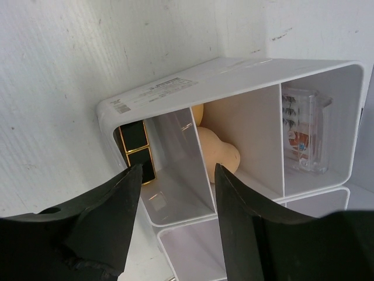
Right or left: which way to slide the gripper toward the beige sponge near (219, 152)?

right

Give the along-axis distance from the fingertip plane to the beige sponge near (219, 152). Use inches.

1.4

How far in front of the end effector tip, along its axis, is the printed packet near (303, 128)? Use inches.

1.4

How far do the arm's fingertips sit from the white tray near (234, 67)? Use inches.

3.8

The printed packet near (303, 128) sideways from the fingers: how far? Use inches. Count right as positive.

+3.7

